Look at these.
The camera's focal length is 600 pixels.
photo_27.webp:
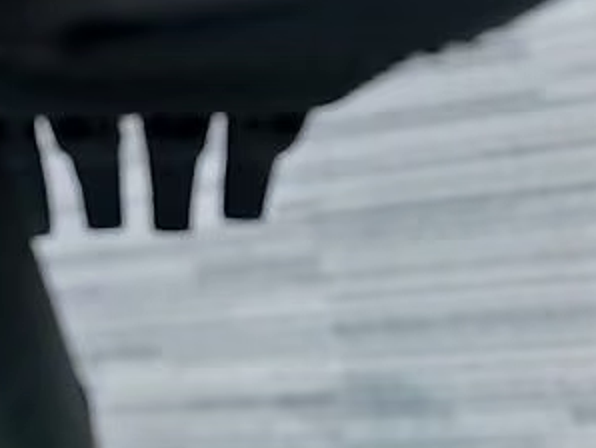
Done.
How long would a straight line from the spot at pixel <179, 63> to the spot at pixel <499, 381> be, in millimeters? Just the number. 648
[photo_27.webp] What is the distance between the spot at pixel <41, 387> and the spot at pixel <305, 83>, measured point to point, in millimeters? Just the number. 50
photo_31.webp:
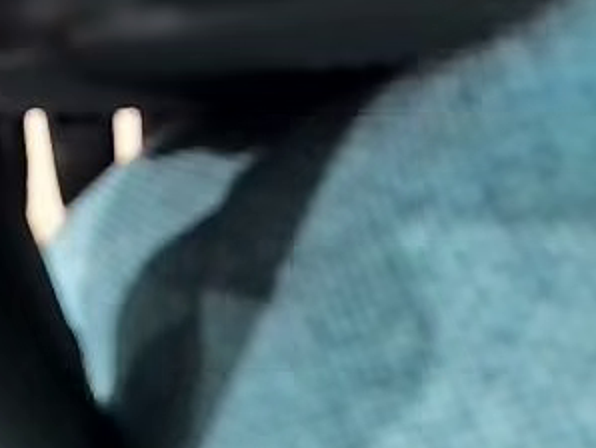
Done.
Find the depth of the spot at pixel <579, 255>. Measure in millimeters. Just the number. 76
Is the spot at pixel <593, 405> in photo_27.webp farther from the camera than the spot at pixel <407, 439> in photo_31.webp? yes
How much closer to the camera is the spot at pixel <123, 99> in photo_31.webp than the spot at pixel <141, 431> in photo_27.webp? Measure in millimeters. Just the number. 572
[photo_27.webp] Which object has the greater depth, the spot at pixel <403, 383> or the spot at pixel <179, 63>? spot at pixel <403, 383>
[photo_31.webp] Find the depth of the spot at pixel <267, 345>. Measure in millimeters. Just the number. 81
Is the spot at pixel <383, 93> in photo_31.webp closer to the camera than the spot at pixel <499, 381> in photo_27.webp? yes
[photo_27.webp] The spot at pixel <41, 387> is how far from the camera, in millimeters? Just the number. 73
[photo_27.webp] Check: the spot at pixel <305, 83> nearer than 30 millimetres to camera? no
